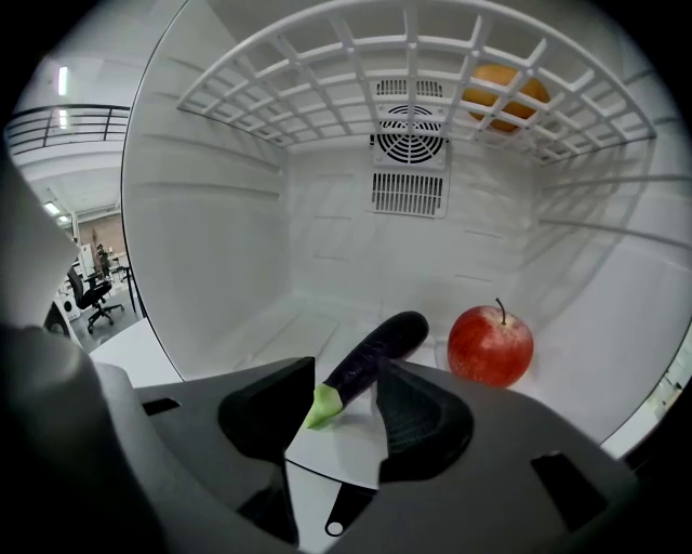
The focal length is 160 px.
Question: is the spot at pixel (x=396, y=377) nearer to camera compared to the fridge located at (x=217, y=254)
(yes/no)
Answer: Yes

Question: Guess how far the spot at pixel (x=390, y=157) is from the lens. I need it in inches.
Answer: 6.6 inches

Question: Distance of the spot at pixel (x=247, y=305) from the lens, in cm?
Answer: 19.2 centimetres

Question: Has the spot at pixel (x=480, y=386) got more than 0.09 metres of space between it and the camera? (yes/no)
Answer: No

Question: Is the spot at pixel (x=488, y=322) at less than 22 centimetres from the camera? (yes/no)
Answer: Yes

